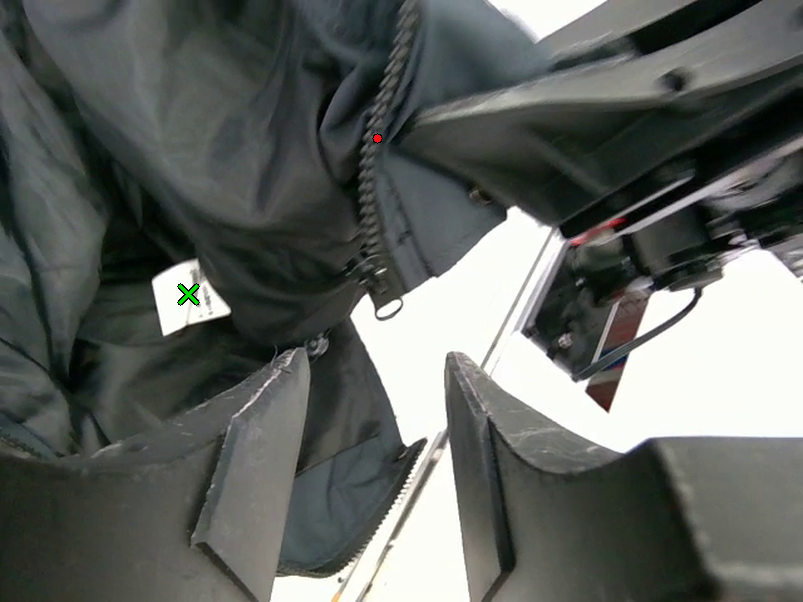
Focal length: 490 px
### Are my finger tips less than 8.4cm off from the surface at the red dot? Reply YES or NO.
YES

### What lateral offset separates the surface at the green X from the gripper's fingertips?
left: 11.0cm

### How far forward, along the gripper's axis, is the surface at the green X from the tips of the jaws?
9.7cm

